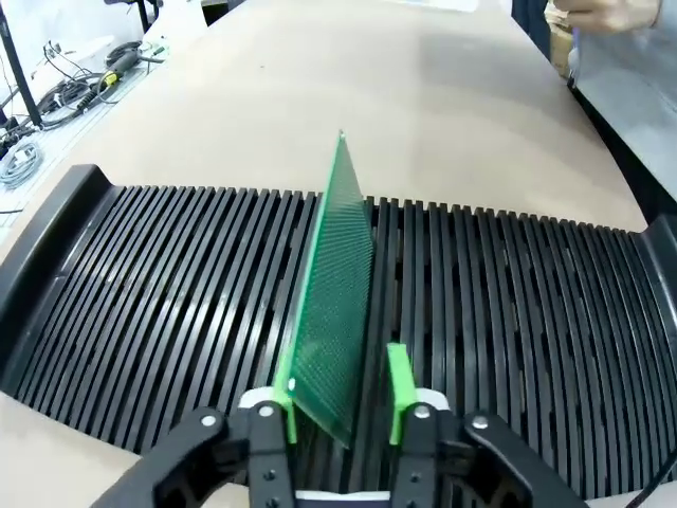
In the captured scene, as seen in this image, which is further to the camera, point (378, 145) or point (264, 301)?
point (378, 145)

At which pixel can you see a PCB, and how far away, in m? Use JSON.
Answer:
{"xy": [332, 306], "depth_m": 0.145}

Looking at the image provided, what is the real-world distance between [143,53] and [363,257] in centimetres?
94.8

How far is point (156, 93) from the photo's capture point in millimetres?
420

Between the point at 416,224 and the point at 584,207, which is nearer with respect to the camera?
the point at 416,224

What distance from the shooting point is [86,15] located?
202.4 centimetres

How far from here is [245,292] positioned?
20.7 cm

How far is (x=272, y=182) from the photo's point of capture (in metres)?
0.290

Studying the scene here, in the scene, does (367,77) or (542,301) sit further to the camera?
(367,77)

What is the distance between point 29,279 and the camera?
0.187 m

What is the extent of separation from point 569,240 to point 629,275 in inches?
2.01

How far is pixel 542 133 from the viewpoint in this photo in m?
0.337

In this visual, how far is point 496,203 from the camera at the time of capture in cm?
27.1

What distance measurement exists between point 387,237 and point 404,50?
37.6 cm

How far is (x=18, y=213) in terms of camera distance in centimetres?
50.3

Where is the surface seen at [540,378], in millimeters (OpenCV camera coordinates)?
(100, 57, 165)

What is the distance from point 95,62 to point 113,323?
3.857ft

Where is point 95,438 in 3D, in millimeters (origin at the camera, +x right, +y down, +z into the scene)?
(-130, 94, 159)
